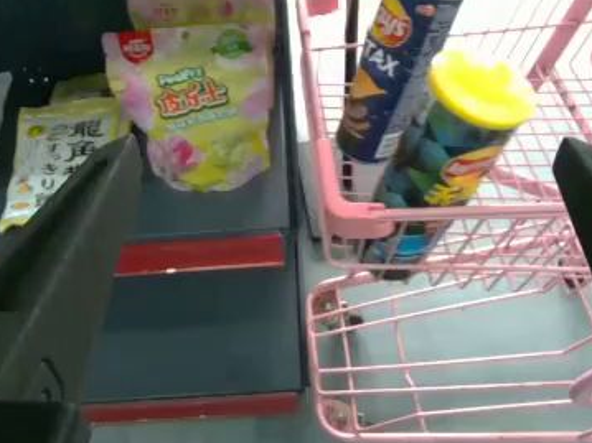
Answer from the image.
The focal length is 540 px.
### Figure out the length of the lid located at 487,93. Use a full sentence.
At full length, the lid located at 487,93 measures close to 6.5 cm.

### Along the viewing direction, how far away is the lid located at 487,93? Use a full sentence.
The lid located at 487,93 appears at a camera distance of 31.8 cm.

